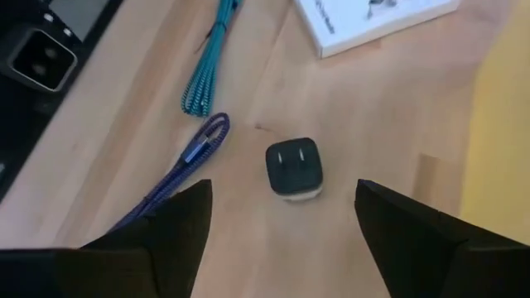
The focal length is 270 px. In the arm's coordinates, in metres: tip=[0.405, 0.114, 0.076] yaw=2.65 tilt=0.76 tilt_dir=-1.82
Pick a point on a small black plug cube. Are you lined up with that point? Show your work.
Small black plug cube: pixel (295, 168)
Going straight down, the gripper lands at: (305, 219)
Gap right in the picture ≈ -0.002 m
Gap up in the picture ≈ 0.025 m
Picture right, in the arm's axes = (cos(yaw), sin(yaw)) = (cos(2.65), sin(2.65)) = (-0.882, 0.472)
Picture up, in the arm's axes = (-sin(yaw), cos(yaw)) = (-0.472, -0.882)
Move = gap right · picture right + gap up · picture up = -0.002 · (-0.882, 0.472) + 0.025 · (-0.472, -0.882) = (-0.010, -0.023) m
New position = tip + move = (0.405, 0.114) + (-0.010, -0.023) = (0.395, 0.091) m
Distance to move = √((-0.010)² + (-0.023)²) = 0.025 m
Lined up (within 0.02 m)? 0.025 ≥ 0.02, so no
